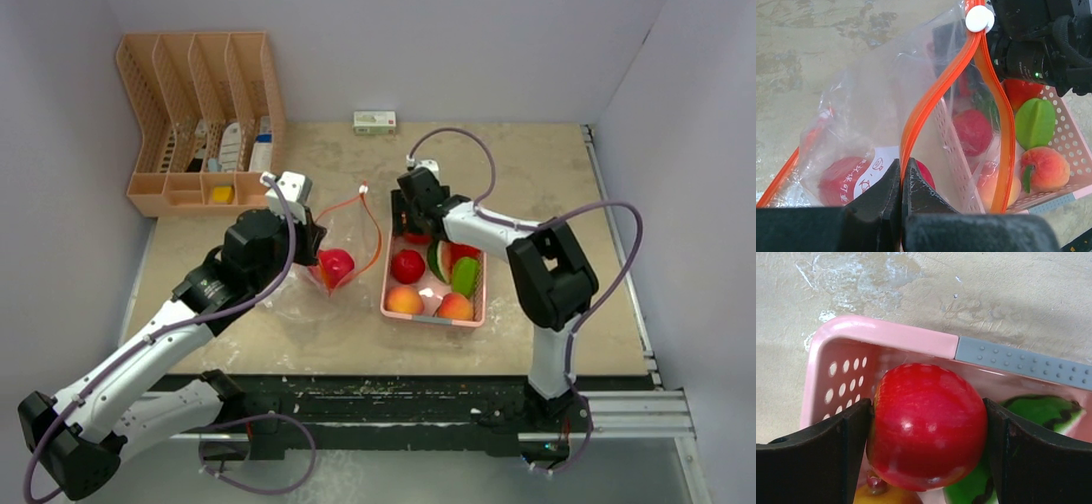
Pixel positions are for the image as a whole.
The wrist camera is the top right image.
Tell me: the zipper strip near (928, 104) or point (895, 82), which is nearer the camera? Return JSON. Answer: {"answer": "zipper strip near (928, 104)"}
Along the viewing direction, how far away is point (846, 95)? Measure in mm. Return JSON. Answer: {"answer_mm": 409}
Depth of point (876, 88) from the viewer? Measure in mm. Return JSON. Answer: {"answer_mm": 421}
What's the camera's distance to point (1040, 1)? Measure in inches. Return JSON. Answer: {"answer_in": 8.0}
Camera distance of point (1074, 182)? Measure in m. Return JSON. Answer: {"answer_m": 0.391}
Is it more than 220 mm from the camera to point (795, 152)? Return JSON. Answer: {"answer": true}
